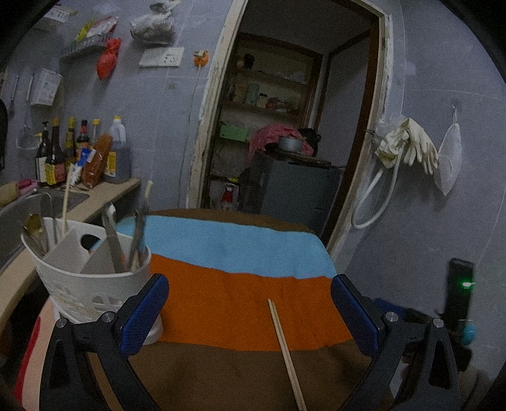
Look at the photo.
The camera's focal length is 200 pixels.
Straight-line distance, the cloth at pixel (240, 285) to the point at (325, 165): 1099 mm.
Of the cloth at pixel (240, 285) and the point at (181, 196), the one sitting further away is the point at (181, 196).
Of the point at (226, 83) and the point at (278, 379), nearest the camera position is the point at (278, 379).
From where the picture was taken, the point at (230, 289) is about 306 mm away.
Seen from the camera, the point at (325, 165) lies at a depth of 1176 mm.
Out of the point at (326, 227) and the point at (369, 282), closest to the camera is the point at (369, 282).
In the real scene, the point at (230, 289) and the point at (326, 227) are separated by 846 mm, point to point.
